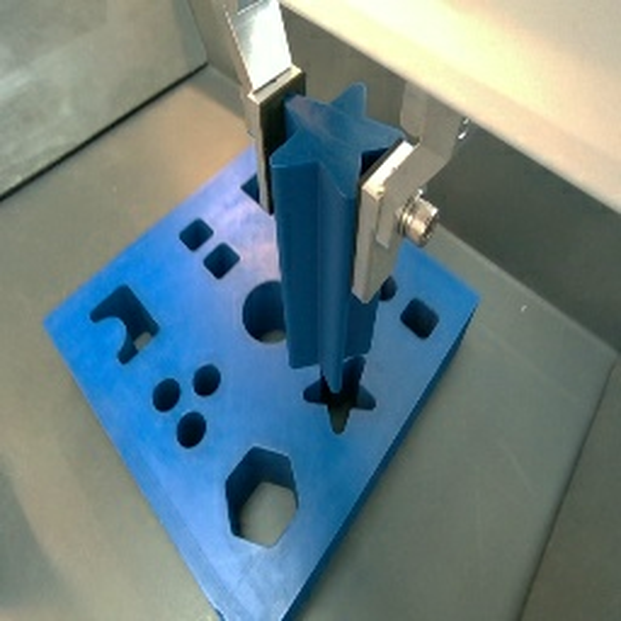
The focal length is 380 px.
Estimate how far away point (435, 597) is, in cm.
23.8
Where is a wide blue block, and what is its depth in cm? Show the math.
Pixel: (171, 345)
Opposite edges: (82, 288), (381, 470)
Apparent size = √((381 - 82)² + (470 - 288)²) = 350 px
True size ≈ 24.1 cm
Depth = focal length × true size / apparent size = 380 × 24.1 / 350 = 26.2 cm
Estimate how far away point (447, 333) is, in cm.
26.7
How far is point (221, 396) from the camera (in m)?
0.25
